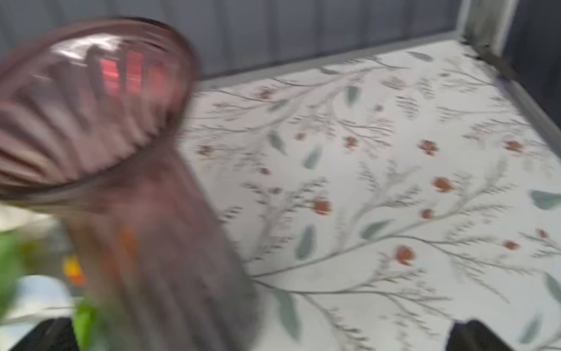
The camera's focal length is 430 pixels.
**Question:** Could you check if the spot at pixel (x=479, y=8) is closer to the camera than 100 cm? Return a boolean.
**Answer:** true

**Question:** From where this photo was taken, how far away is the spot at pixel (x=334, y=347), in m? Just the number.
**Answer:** 0.323

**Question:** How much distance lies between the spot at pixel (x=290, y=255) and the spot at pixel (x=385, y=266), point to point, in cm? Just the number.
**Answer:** 7.4

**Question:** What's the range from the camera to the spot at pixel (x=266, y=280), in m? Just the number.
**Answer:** 0.354

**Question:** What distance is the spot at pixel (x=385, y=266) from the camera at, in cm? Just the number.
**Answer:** 35.6

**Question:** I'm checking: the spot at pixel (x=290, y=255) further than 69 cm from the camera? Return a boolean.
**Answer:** false

